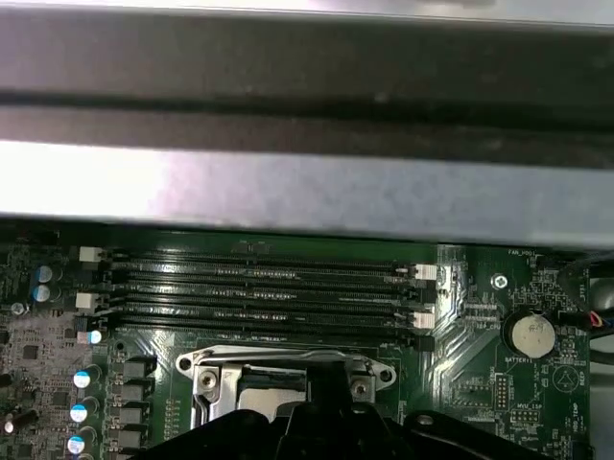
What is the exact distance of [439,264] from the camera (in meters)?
0.181

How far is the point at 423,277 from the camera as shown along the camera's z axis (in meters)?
0.163

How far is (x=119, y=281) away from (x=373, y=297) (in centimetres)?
11.9

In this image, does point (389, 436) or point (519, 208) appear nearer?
point (519, 208)

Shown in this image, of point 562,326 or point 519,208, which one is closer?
point 519,208

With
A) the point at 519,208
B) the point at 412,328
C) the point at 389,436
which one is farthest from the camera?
the point at 412,328

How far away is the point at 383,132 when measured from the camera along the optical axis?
3.3 cm

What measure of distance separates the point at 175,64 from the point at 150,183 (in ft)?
0.035

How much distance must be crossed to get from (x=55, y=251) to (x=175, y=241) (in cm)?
5.9

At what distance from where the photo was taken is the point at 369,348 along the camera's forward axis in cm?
17.8

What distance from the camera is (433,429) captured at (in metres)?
0.103

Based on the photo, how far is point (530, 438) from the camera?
0.175 m

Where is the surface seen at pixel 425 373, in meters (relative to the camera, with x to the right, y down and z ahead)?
(0.056, 0.065, 0.177)

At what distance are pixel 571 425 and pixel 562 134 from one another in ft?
0.659

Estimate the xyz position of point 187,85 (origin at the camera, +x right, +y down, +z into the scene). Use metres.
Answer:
(-0.010, -0.013, 0.033)

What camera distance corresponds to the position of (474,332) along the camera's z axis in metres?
0.179

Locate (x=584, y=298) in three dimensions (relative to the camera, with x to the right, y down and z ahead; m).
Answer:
(0.132, 0.030, 0.178)

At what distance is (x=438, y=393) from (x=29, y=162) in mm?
186

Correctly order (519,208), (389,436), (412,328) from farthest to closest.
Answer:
(412,328)
(389,436)
(519,208)

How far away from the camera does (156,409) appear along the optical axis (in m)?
0.177

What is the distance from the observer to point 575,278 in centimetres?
18.0

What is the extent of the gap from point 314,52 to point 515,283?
0.182 m

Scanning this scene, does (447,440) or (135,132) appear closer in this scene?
(135,132)
